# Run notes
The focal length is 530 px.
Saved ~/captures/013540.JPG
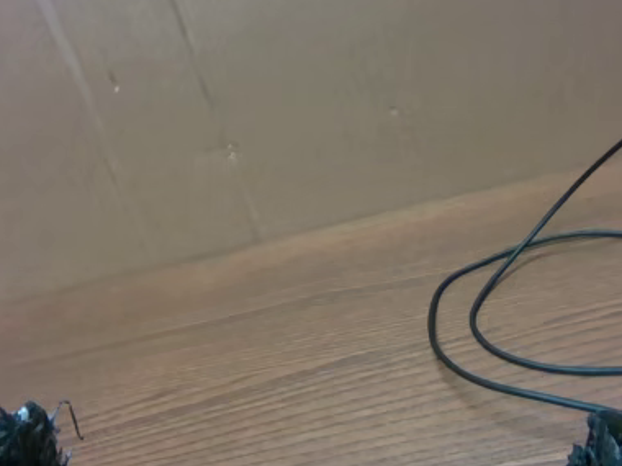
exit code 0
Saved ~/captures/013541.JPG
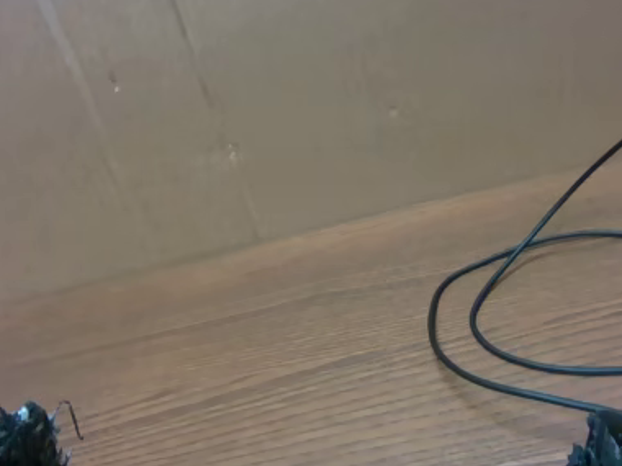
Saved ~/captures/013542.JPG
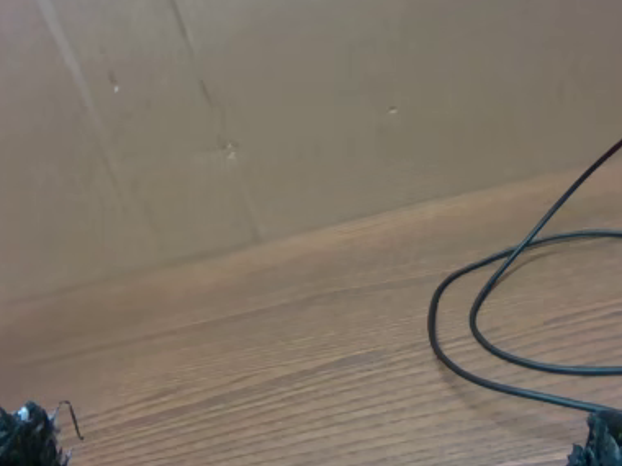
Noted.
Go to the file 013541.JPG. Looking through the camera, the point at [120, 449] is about 0.395 metres away.
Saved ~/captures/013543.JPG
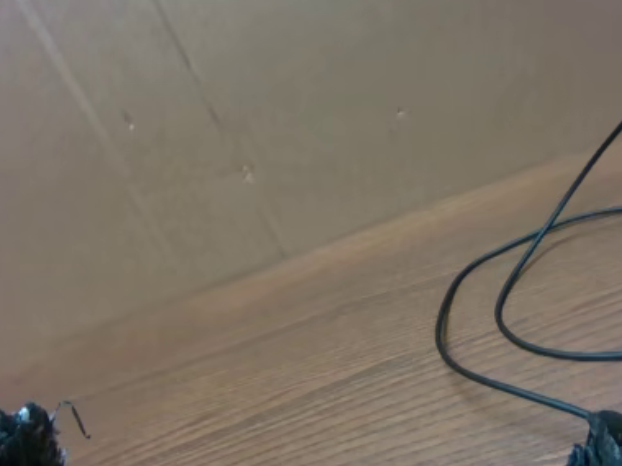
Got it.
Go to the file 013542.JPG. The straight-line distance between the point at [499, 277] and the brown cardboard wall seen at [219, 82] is 0.364 metres.
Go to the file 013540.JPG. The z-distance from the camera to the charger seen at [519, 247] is 0.452 metres.
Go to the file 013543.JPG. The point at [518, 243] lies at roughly 0.467 metres from the camera.
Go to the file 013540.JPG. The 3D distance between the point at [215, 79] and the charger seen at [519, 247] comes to 0.367 metres.
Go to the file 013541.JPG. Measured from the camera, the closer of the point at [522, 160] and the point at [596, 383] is the point at [596, 383].
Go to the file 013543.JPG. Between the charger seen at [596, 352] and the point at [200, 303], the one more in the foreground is the charger seen at [596, 352].
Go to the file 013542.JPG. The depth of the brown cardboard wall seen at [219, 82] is 0.594 metres.
